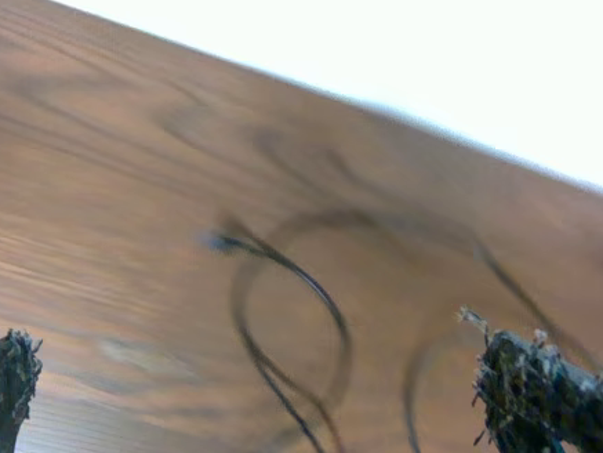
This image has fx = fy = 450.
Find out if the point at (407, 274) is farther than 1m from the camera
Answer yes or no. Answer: No.
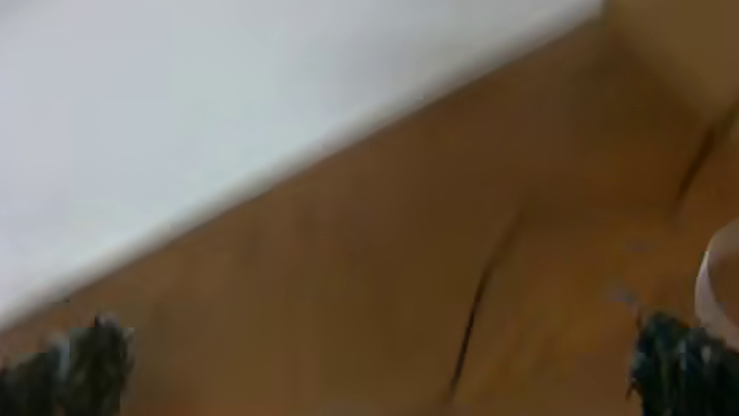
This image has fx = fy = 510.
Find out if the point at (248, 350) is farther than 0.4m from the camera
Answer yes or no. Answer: Yes.
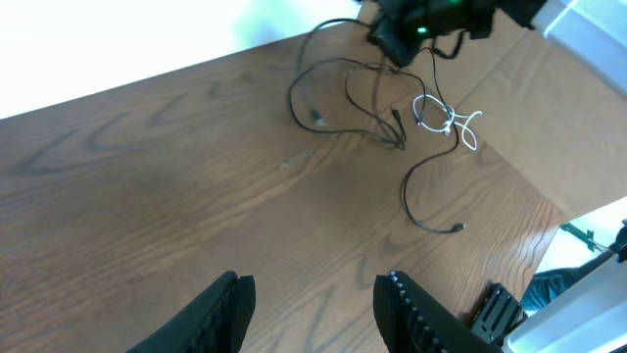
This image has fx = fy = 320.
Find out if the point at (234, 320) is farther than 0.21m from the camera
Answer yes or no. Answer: No.
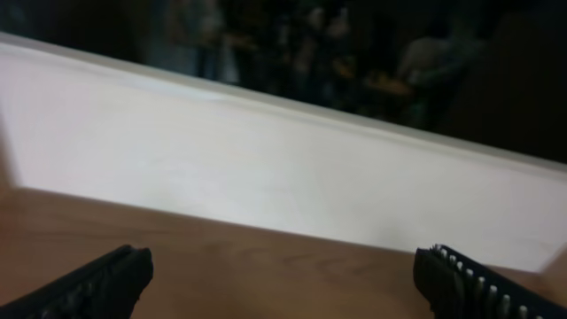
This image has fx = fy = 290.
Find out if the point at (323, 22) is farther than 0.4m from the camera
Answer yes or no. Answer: Yes.
